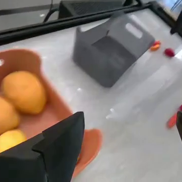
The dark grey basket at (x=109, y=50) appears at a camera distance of 47 centimeters.
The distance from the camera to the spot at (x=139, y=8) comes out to 68 centimeters.
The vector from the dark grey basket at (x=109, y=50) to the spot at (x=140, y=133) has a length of 25 centimeters.
